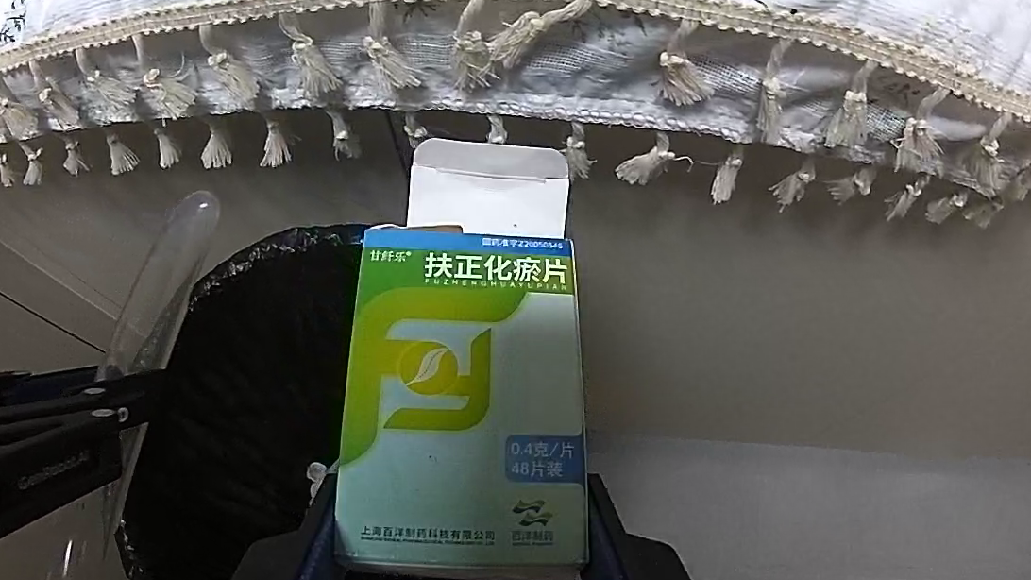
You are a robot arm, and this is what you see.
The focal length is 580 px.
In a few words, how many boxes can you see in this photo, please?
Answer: Just one box.
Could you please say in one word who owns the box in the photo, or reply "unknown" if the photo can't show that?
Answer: Unknown
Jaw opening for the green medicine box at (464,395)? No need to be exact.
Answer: 5 centimetres.
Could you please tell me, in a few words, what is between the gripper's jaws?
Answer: A green medicine box.
